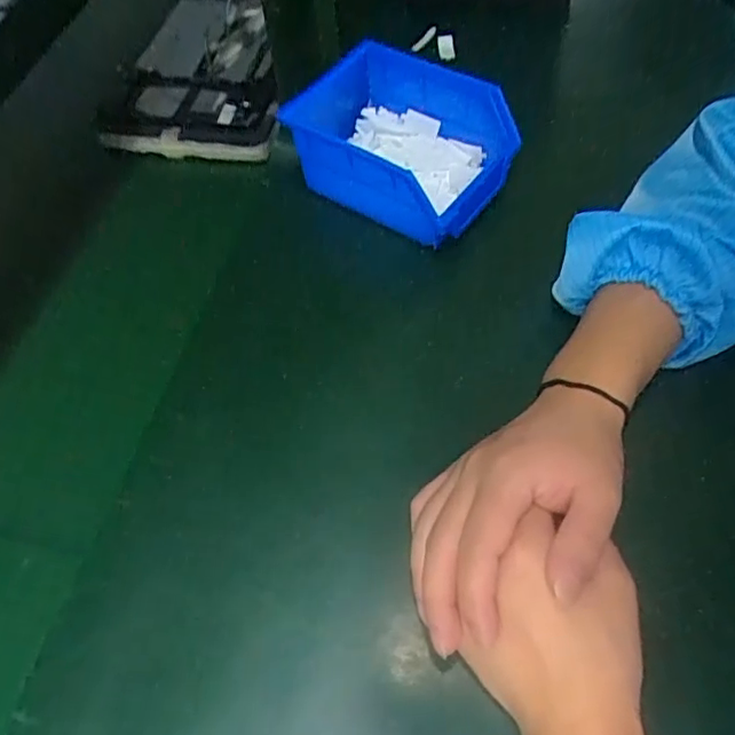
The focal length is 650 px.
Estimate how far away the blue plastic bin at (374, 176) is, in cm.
47.4
